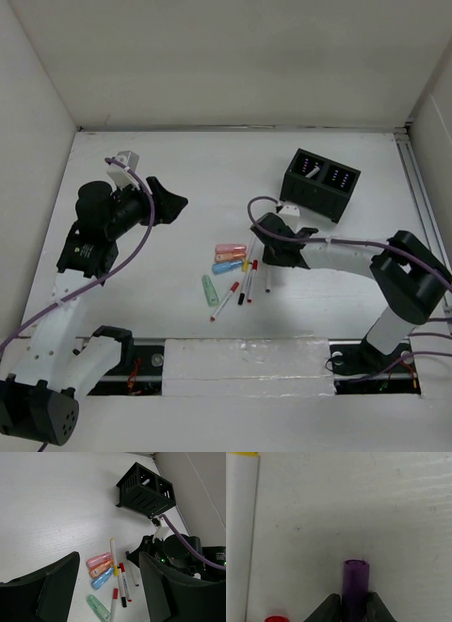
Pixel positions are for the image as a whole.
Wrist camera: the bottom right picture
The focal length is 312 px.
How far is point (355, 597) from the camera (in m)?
0.14
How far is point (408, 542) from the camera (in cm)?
13.7
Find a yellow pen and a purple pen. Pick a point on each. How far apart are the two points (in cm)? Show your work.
Yellow pen: at (238, 542), depth ≈ 14.5 cm
Purple pen: at (356, 579), depth ≈ 13.9 cm
Difference across the image ≈ 5.8 cm
Depth difference = 14.5 - 13.9 = 0.6 cm
Straight-line distance = sqrt(difference across the image^2 + depth difference^2) = sqrt(5.8^2 + 0.6^2) = 5.8 cm
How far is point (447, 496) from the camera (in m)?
0.13
